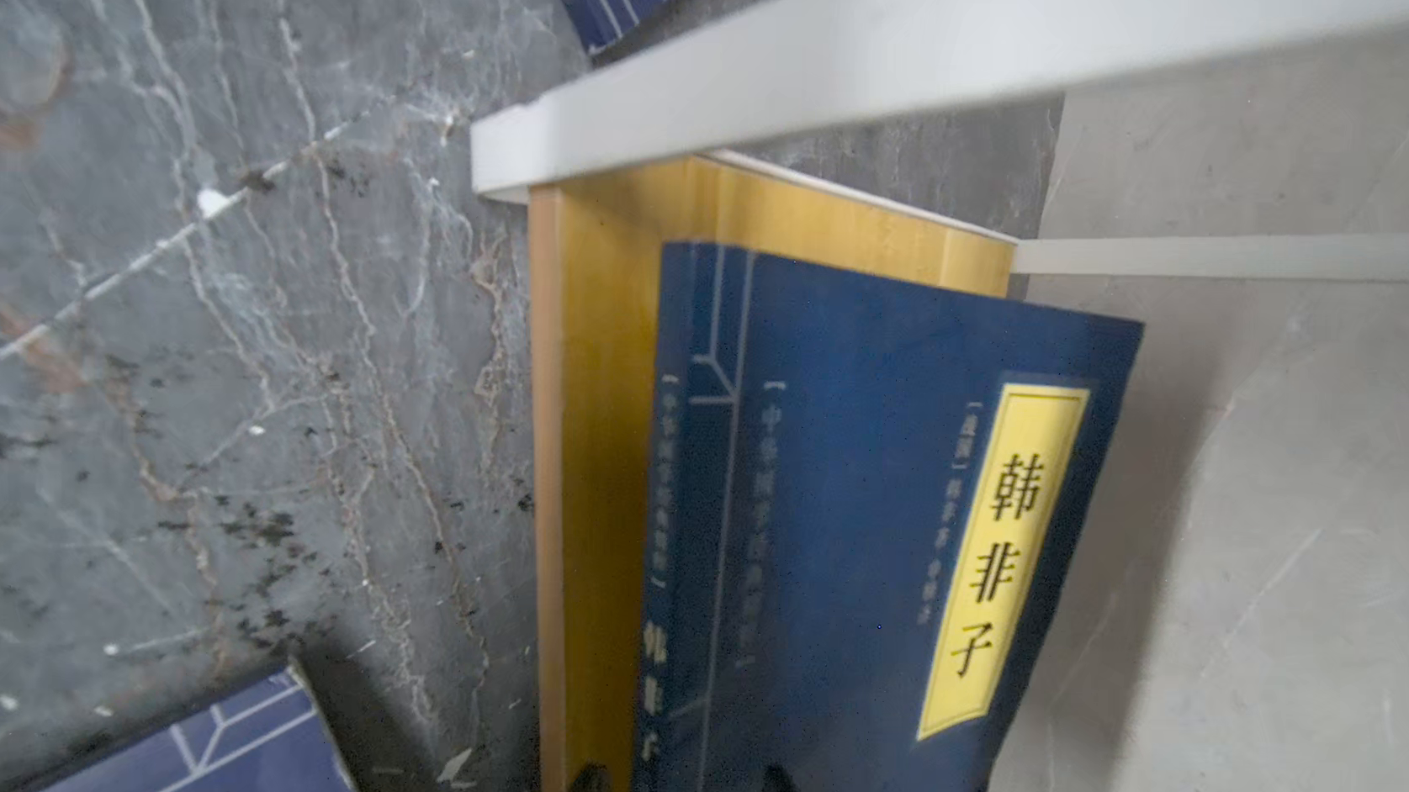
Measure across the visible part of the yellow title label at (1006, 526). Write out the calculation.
Actual size ≈ 9.0 cm
Edge pixels: (948, 727), (1047, 386)
Size in pixels = √((1047 - 948)² + (727 - 386)²) = 355 px
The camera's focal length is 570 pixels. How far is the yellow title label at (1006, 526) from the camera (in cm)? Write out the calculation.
Distance from the camera = focal length × actual size / size in pixels = 570 × 9.0 / 355 = 14.5 cm
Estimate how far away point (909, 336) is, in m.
0.105
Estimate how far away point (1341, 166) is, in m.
0.254
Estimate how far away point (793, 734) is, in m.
0.116
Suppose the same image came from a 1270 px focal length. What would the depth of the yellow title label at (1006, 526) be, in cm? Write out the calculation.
Distance from the camera = focal length × actual size / size in pixels = 1270 × 9.0 / 355 = 32.2 cm
